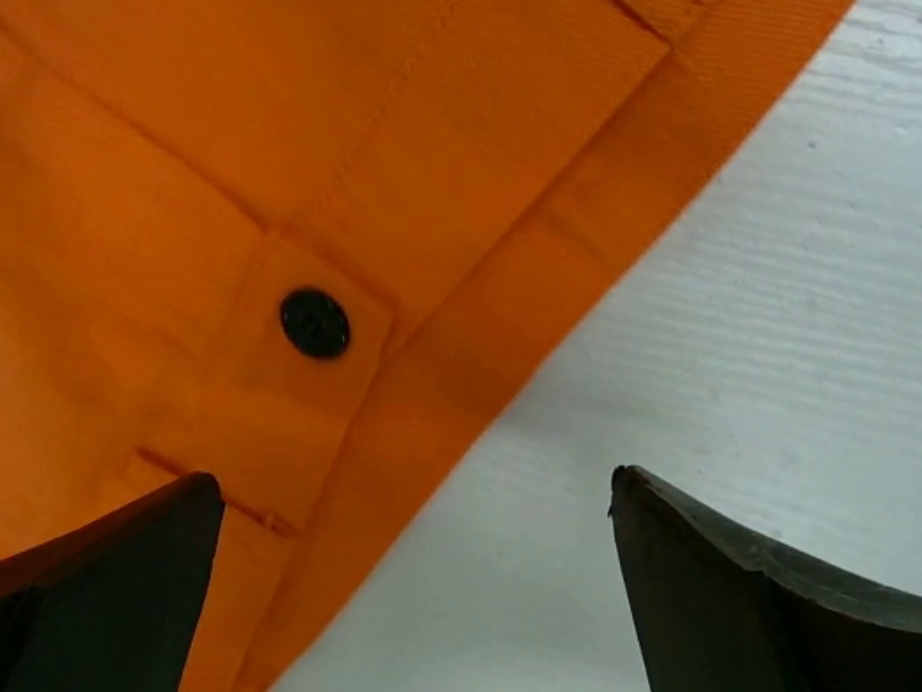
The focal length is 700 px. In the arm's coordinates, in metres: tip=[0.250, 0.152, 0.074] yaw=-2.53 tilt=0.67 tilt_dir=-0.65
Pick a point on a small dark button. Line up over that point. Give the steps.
Small dark button: pixel (315, 322)
Spot straight below the gripper: (459, 426)
Gap right in the image ≈ -0.036 m
Gap up in the image ≈ 0.029 m
Image right, in the arm's axes = (cos(yaw), sin(yaw)) = (cos(-2.53), sin(-2.53)) = (-0.819, -0.574)
Image up, in the arm's axes = (-sin(yaw), cos(yaw)) = (0.574, -0.819)
Move = gap right × image right + gap up × image up = -0.036 × (-0.819, -0.574) + 0.029 × (0.574, -0.819) = (0.046, -0.003) m
Target = tip + move = (0.250, 0.152) + (0.046, -0.003) = (0.296, 0.149) m
Length of the move = √(0.046² + (-0.003)²) = 0.046 m
Lined up before the move (within 0.02 m)? 0.046 ≥ 0.02, so no
